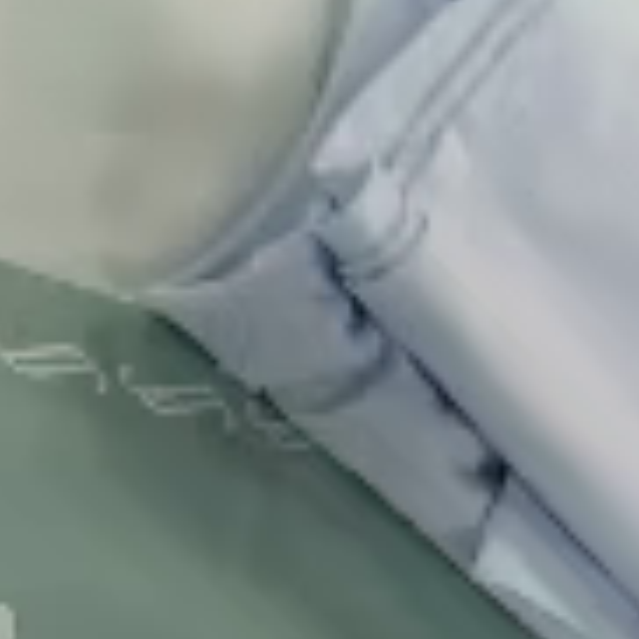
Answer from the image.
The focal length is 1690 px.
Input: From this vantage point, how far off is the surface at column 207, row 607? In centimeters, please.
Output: 38.7 centimeters
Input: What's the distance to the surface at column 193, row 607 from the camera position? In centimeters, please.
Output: 38.4 centimeters
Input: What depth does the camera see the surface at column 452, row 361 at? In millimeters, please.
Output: 432 millimeters
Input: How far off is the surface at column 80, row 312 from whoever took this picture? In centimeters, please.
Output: 38.3 centimeters
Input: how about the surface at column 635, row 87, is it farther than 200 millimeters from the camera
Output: yes
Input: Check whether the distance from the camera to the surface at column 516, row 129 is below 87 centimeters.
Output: yes
